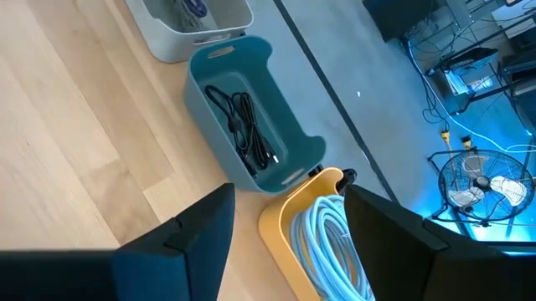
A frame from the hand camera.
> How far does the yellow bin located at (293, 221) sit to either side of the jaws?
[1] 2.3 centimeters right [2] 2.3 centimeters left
1
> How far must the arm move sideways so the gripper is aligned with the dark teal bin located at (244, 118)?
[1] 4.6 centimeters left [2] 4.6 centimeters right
1
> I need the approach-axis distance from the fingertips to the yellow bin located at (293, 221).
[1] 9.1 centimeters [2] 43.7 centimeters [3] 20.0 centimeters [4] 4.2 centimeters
3
